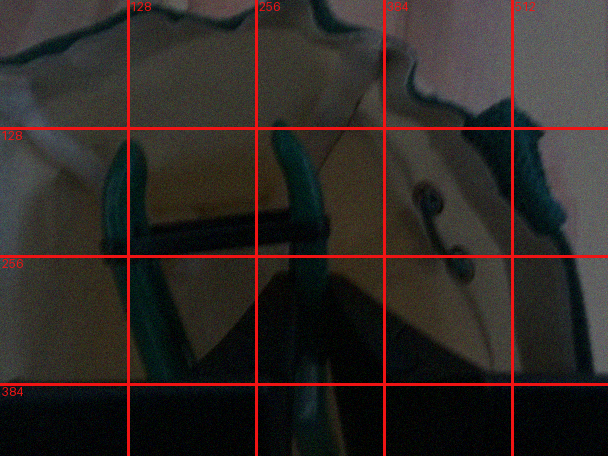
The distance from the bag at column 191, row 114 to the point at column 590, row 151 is 10.5 in.
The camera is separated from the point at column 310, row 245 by 3.9 in.
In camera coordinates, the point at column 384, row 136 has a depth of 4.5 in.
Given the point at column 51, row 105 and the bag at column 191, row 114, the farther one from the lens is the bag at column 191, row 114.
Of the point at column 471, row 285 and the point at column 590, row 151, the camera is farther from the point at column 590, row 151.
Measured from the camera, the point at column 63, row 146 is 3.9 in away.
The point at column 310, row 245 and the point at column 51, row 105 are 2.7 in apart.
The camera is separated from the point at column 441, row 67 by 10.8 in.
